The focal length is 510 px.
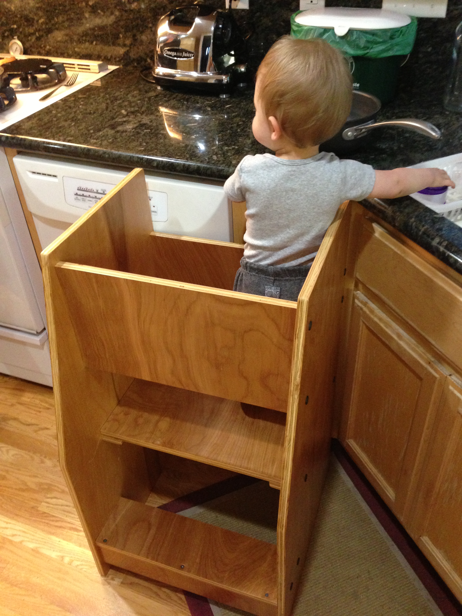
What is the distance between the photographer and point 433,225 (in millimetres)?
862

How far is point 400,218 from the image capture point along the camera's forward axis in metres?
0.90

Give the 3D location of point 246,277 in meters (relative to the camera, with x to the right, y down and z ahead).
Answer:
(0.03, -0.06, 1.01)

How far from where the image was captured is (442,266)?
2.86 feet

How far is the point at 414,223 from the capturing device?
0.88 metres

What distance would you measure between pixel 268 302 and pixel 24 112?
0.98 meters

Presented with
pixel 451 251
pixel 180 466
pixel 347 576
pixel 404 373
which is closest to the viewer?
pixel 451 251

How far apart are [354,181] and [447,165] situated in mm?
324

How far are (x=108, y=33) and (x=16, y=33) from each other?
0.35 meters

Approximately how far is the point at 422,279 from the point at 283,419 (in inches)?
17.1

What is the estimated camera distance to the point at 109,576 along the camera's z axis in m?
1.31

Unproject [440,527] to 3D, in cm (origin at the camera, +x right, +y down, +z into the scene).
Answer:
(44, 47, 108)

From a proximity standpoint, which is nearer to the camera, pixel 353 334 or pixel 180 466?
pixel 353 334

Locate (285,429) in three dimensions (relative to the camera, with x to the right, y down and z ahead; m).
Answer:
(0.12, 0.26, 1.09)

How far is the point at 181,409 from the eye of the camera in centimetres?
119

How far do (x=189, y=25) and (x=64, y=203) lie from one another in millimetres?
566

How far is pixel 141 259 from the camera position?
3.79ft

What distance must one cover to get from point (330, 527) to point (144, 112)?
1.21m

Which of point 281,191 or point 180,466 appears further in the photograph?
point 180,466

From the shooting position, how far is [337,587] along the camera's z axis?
4.12ft

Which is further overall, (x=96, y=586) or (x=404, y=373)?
(x=96, y=586)

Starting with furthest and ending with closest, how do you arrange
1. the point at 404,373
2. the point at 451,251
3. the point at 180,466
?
the point at 180,466
the point at 404,373
the point at 451,251

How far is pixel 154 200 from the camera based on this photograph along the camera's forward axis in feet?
3.86
